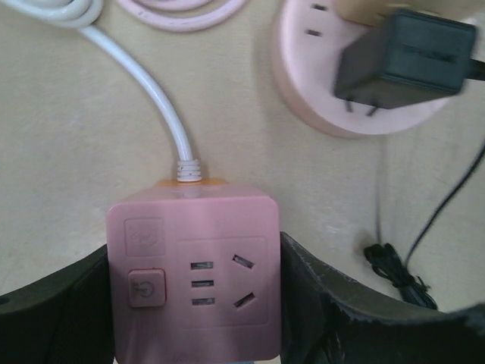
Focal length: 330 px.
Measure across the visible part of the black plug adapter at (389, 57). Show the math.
Real size ≈ 5.4 cm
Edge pixels: (345, 48), (469, 75)
Apparent size = √((469 − 345)² + (75 − 48)²) = 127 px
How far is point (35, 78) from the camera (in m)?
0.188
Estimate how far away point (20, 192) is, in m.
0.194
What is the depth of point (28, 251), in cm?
19.8
